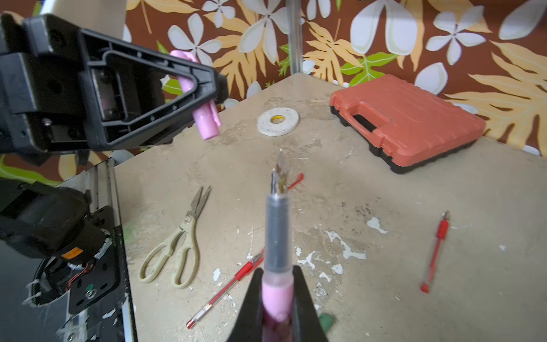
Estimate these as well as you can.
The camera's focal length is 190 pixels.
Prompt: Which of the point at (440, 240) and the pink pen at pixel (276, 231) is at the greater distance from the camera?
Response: The point at (440, 240)

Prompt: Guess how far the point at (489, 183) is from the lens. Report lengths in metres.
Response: Roughly 0.339 metres

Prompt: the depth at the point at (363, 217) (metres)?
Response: Roughly 0.333 metres

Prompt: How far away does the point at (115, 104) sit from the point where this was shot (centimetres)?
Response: Roughly 12.4 centimetres

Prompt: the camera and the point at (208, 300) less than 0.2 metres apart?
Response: Nope

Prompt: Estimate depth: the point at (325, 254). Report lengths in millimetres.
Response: Roughly 305 millimetres

